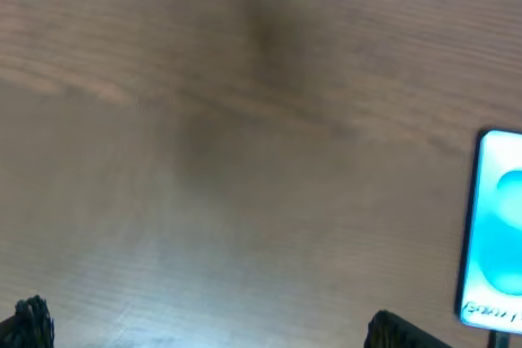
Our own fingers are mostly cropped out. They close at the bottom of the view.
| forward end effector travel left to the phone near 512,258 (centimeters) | 17.1 |
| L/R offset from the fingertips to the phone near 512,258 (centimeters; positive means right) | +24.2 |
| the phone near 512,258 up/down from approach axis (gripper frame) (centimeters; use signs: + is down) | +9.4 |
